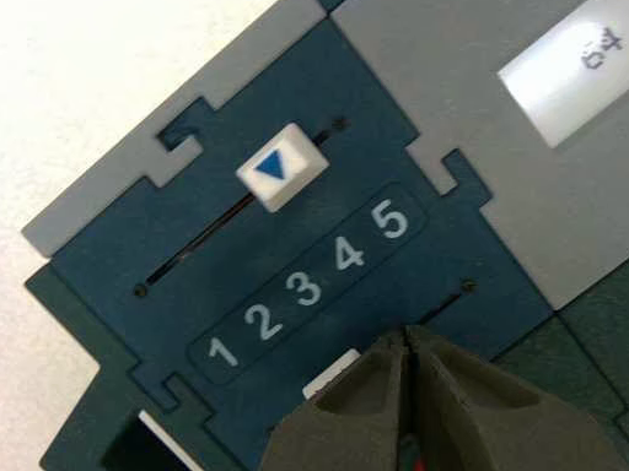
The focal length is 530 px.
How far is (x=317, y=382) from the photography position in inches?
6.01

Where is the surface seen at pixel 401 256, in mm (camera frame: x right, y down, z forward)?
(24, 6, 145)

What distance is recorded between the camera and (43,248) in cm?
15.3

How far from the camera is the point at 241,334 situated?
5.99 inches

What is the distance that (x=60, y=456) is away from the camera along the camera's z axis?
0.16 m

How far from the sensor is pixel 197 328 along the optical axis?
15.3 cm

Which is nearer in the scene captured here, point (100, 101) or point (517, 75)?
point (517, 75)

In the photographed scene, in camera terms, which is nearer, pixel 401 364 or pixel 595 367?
pixel 401 364

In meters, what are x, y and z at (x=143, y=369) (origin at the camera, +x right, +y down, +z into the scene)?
(-0.049, 0.039, 0.156)

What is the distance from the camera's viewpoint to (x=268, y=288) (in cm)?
14.9

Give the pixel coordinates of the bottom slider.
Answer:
(329, 373)

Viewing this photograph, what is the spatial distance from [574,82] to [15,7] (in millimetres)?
215

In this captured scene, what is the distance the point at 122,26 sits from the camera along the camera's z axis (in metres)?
0.23

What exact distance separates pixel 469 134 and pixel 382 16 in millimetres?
37

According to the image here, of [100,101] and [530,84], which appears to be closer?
[530,84]

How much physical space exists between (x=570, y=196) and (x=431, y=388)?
0.07 meters

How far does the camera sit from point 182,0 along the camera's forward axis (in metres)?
0.22

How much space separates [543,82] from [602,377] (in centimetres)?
8.5
